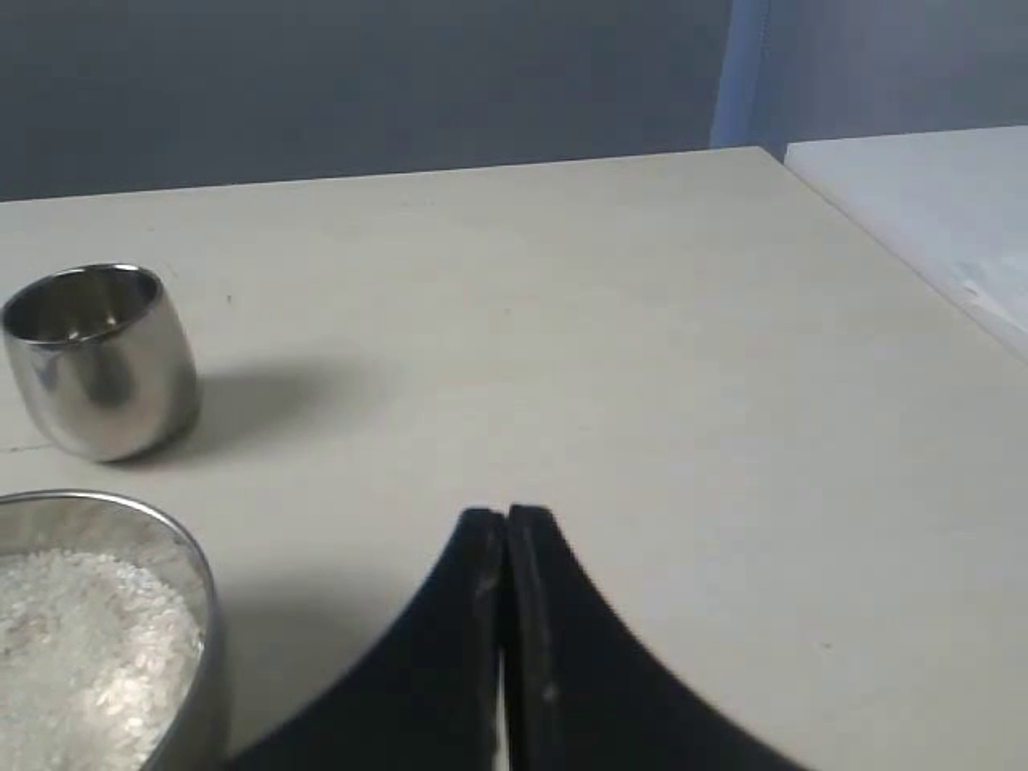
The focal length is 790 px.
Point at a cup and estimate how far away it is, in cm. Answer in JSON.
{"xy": [101, 362], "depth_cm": 34.0}
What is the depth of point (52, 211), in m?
0.60
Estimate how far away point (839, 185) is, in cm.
61.2
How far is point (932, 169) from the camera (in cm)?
63.4
